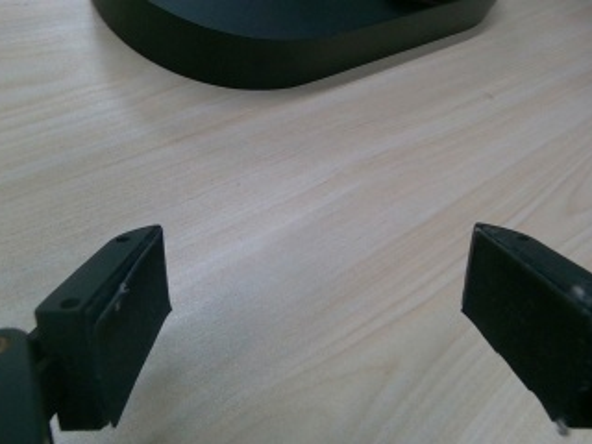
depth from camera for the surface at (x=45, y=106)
Around 6 in.
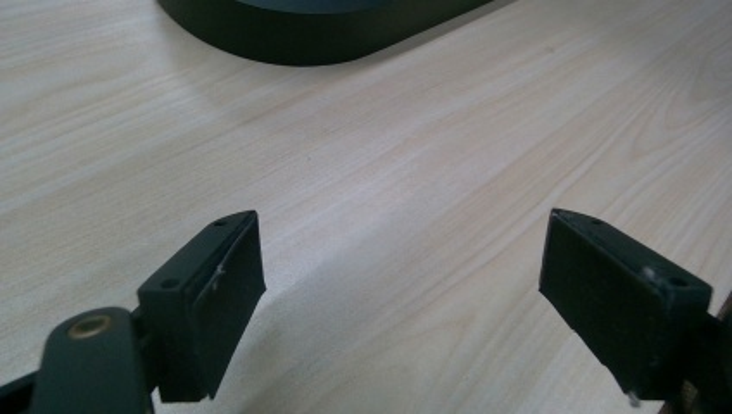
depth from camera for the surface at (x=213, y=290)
Around 3 in.
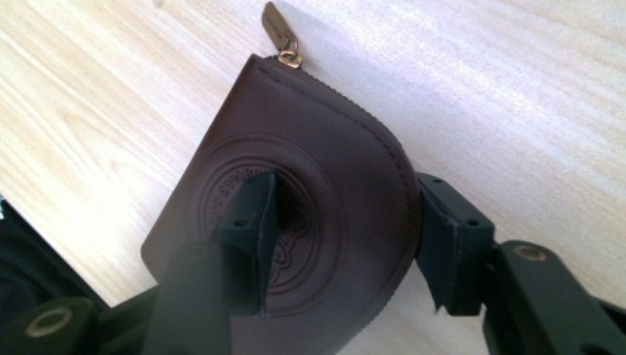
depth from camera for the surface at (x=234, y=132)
Around 4 in.
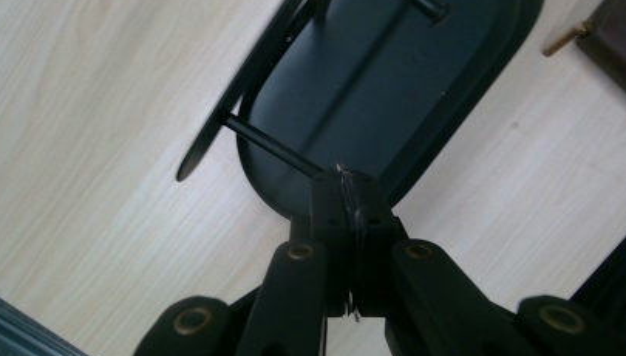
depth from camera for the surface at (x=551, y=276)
Around 12 in.
